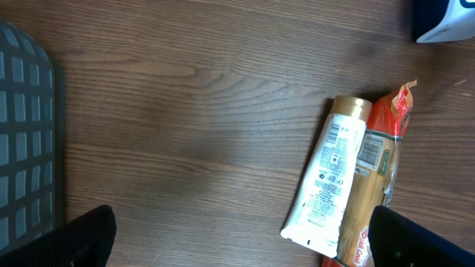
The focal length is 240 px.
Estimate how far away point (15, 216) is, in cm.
22.4
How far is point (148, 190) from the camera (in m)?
0.331
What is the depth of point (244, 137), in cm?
33.7
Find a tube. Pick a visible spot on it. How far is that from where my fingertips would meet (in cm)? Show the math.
Where the fingertips would meet: pixel (236, 219), depth ≈ 9.5 cm
Tube: pixel (310, 228), depth ≈ 32.9 cm
Forward = object depth - fingertip depth = 32.9 - 9.5 = 23.4 cm
Right of the fingertips ≈ 9.9 cm
Down from the fingertips ≈ 9.5 cm
Distance = √(forward² + right² + down²) = √(23.4² + 9.9² + 9.5²) = 27.1 cm
